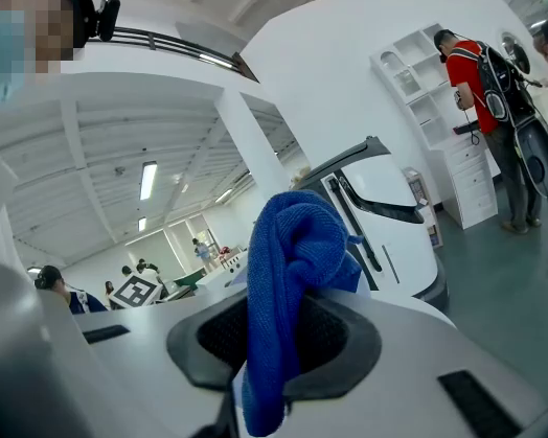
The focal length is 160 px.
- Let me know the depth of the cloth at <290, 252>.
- Somewhere near 90 millimeters.
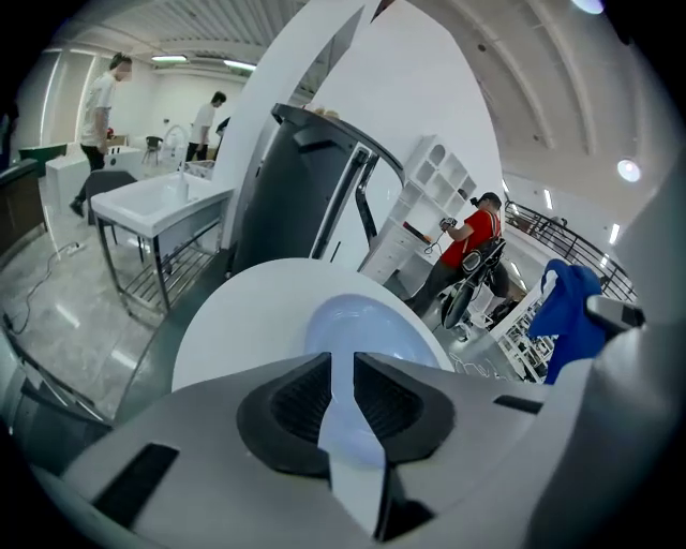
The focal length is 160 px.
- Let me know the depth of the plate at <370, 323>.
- Somewhere near 262 millimeters.
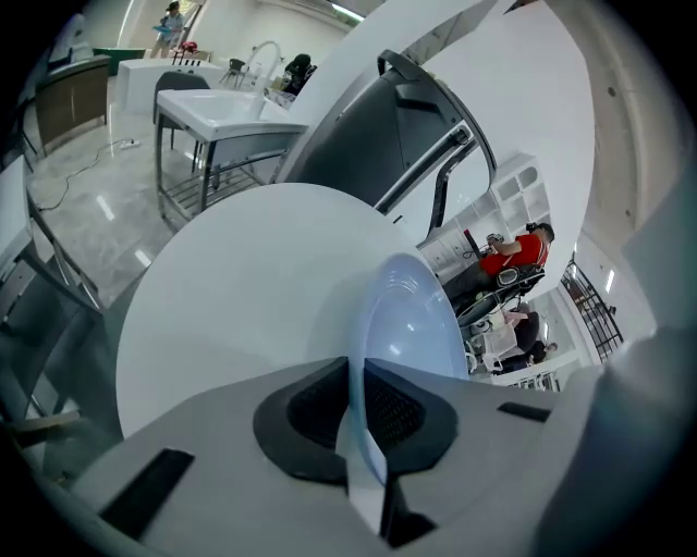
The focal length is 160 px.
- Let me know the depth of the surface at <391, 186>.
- Somewhere near 580 millimeters.
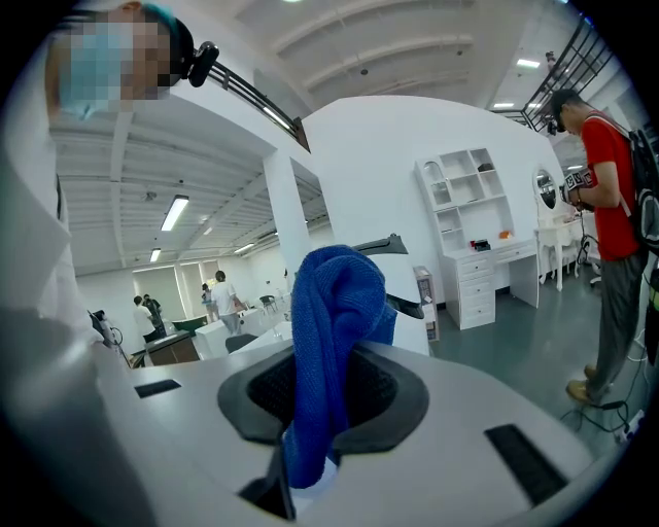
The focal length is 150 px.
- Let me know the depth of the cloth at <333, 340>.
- Somewhere near 80 millimeters.
